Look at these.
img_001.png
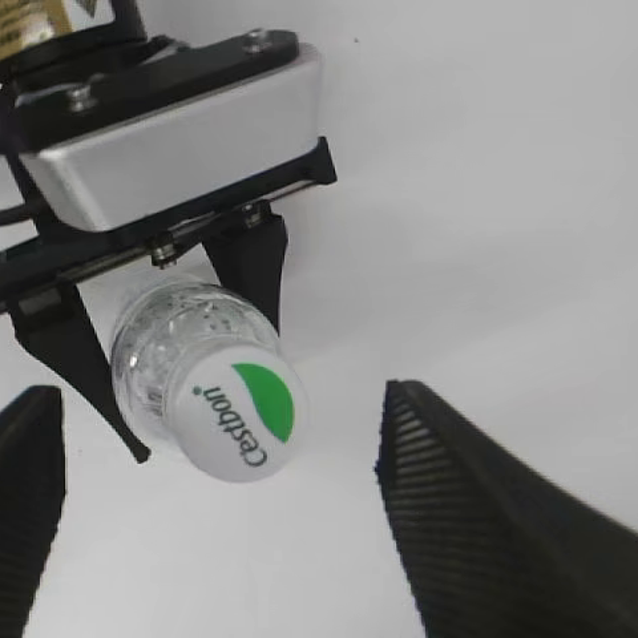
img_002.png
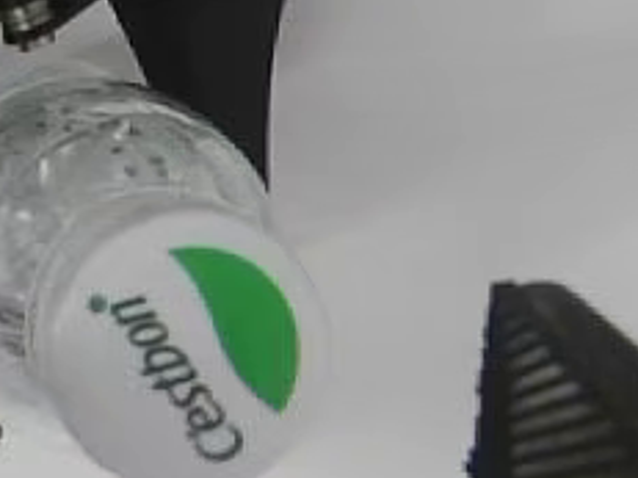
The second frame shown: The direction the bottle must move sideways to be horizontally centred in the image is right.
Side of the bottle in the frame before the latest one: left.
